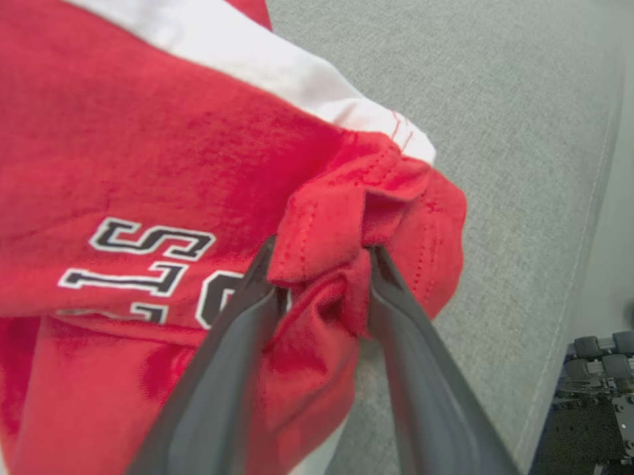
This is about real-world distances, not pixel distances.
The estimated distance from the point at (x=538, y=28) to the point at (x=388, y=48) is 12.9 cm.
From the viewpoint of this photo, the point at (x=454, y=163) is 15.2 cm away.
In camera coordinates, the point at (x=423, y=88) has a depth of 17.4 cm.
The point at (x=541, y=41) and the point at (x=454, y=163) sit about 14.9 cm from each other.
